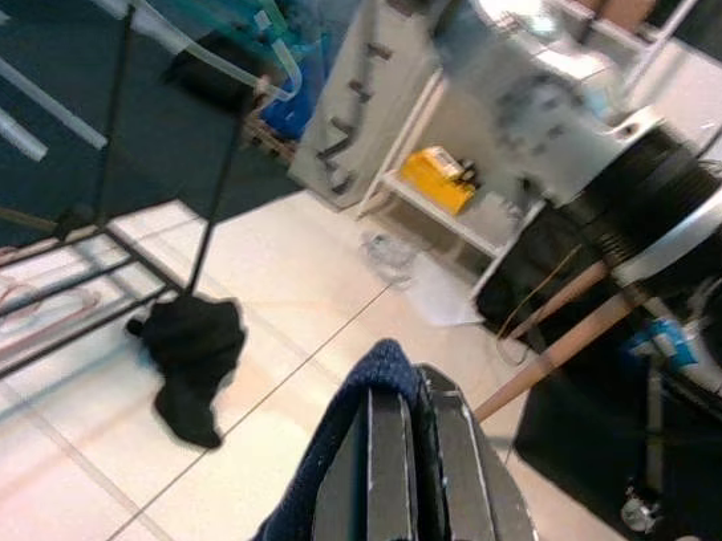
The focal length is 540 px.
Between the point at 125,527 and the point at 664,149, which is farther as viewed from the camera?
the point at 125,527

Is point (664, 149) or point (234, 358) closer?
point (664, 149)

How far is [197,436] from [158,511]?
0.148 meters

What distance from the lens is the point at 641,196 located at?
242mm

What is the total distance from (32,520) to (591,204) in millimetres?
929

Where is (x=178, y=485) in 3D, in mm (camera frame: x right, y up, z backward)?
(-322, -381, -948)

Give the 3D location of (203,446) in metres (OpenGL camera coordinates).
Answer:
(-0.296, -0.332, -1.014)

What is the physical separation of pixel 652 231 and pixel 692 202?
0.065ft

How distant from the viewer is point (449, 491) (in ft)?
0.236

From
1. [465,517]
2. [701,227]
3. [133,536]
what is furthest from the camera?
[133,536]

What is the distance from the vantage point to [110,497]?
2.909ft

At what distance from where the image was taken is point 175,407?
1.022 metres

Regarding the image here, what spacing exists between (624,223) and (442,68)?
121 mm

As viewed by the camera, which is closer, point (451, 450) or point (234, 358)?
point (451, 450)

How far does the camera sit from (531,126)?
255 millimetres

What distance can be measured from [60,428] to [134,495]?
178 mm

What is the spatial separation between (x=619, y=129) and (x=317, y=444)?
0.213 meters

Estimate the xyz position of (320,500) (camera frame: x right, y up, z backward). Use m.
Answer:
(-0.006, -0.032, -0.074)

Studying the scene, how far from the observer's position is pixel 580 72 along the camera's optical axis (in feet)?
0.783

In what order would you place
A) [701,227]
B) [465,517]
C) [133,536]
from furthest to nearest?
[133,536], [701,227], [465,517]

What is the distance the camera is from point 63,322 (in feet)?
3.434

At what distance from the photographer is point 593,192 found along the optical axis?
25.3 cm

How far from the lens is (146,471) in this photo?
941 mm
